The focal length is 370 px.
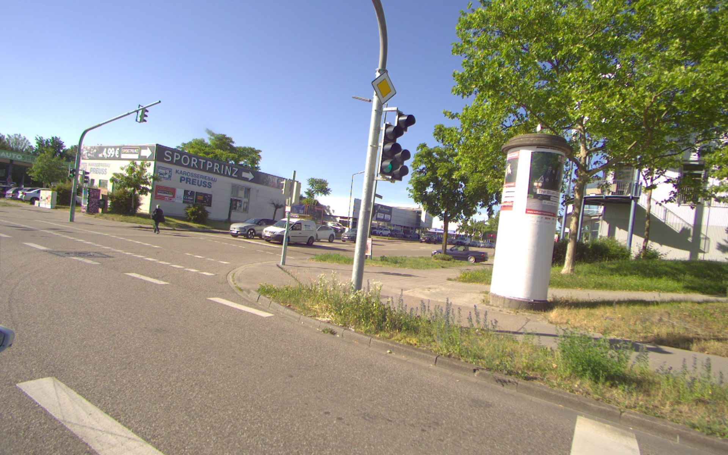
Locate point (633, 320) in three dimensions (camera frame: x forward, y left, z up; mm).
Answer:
(7879, -5648, -1680)

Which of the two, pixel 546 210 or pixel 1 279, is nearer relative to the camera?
pixel 1 279

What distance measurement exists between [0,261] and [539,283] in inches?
483

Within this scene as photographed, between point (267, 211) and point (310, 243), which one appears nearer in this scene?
point (310, 243)

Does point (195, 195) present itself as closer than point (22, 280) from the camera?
No

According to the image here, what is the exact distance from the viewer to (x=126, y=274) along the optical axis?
8.55 metres

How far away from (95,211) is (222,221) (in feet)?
35.6

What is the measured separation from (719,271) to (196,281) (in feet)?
67.7

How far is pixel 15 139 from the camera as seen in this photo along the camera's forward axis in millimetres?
79298

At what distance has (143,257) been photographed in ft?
39.2

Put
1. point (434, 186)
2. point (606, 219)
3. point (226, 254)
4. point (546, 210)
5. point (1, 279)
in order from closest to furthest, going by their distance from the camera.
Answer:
1. point (1, 279)
2. point (546, 210)
3. point (226, 254)
4. point (434, 186)
5. point (606, 219)

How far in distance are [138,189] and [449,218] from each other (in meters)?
24.1

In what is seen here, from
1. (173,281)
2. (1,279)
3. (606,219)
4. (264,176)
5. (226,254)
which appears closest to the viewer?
(1,279)

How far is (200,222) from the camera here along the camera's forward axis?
34000 millimetres

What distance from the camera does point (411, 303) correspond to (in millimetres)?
8752

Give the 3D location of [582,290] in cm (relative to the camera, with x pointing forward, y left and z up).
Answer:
(1300, -754, -176)

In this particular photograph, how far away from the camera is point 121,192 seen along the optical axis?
30926 millimetres

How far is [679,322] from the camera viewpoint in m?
7.86

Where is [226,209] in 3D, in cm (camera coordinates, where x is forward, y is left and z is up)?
(4026, 1500, 293)

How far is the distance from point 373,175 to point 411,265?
44.7 ft

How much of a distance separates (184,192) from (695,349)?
1492 inches

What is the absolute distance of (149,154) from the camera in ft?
111

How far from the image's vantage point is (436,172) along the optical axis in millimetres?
25247
